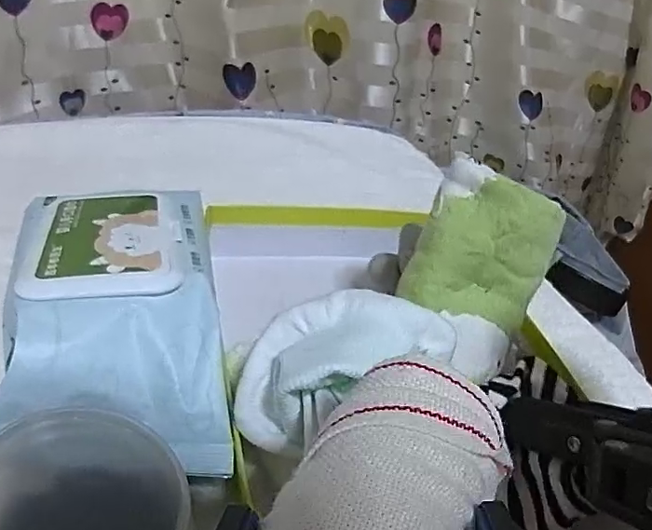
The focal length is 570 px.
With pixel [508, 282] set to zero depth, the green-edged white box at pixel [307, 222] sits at 0.116 m.
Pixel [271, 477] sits 0.186 m from the camera.
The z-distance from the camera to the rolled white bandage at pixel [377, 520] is 0.096 m.
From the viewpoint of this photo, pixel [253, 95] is 0.693 m away.
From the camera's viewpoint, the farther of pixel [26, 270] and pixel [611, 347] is pixel [611, 347].
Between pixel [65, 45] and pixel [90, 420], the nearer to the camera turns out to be pixel [90, 420].
